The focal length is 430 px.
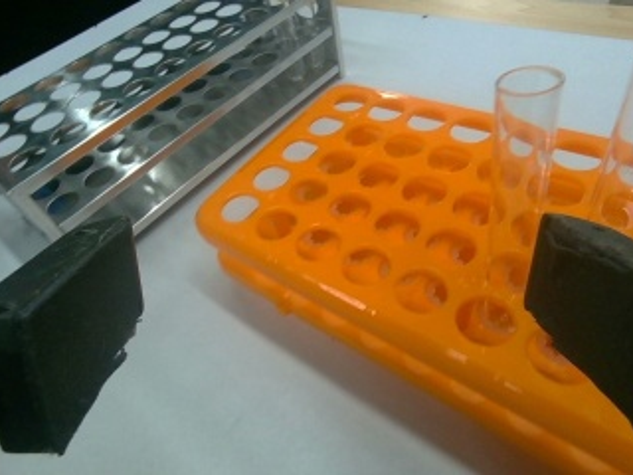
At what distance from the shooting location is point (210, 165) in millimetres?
279

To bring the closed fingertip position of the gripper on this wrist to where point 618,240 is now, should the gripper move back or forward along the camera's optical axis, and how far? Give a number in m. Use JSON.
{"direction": "back", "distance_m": 0.036}

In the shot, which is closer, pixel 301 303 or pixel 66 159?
pixel 301 303

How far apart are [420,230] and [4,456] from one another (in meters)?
0.204

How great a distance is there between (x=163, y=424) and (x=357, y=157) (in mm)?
146

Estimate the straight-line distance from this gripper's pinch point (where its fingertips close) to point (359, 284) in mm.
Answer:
45

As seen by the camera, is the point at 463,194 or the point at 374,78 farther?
the point at 374,78

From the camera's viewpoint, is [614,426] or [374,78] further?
[374,78]

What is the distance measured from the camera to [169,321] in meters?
0.217

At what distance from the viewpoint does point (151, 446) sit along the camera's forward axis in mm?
177

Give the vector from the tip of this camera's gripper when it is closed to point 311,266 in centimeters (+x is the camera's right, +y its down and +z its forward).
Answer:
(-0.7, 0.4, 5.0)

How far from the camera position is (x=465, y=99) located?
0.299 metres

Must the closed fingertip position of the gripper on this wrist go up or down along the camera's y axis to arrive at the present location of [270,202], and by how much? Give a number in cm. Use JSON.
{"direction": "up", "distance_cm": 2.2}

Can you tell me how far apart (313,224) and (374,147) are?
53 millimetres

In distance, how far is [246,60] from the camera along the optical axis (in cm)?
28.7

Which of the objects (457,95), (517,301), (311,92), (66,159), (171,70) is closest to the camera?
(517,301)

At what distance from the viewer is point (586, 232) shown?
80 millimetres

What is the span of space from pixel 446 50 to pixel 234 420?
0.315m

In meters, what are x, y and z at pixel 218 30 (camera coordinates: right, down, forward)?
(-0.062, -0.131, 0.269)

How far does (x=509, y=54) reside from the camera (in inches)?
12.95

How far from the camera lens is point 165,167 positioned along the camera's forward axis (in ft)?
0.845

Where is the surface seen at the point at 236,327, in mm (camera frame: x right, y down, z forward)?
(-39, 44, 208)

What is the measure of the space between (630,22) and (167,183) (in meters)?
0.397

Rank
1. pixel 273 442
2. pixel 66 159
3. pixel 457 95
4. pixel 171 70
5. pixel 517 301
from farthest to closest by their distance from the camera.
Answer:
1. pixel 457 95
2. pixel 171 70
3. pixel 66 159
4. pixel 273 442
5. pixel 517 301

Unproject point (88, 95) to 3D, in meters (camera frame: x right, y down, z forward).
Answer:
(-0.130, -0.081, 0.239)

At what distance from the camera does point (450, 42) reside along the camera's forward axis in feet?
1.162

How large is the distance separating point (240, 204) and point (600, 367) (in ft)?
0.512
